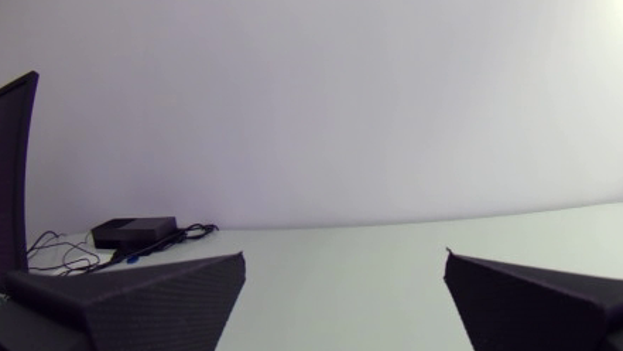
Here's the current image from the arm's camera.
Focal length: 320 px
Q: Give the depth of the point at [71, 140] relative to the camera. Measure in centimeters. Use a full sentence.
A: The distance from the camera to the point at [71, 140] is 90.0 centimeters.
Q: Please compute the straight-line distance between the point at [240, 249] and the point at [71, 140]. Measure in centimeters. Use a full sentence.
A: The Euclidean distance from the point at [240, 249] to the point at [71, 140] measures 78.2 centimeters.
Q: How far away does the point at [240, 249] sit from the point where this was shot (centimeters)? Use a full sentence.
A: The point at [240, 249] lies at roughly 69.3 centimeters from the camera.
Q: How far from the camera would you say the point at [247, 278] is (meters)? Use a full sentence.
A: From the lens, the point at [247, 278] is about 0.547 meters away.
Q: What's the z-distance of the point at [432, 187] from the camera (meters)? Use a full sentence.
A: From where the picture was taken, the point at [432, 187] is about 0.745 meters away.
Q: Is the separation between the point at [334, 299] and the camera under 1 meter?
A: yep
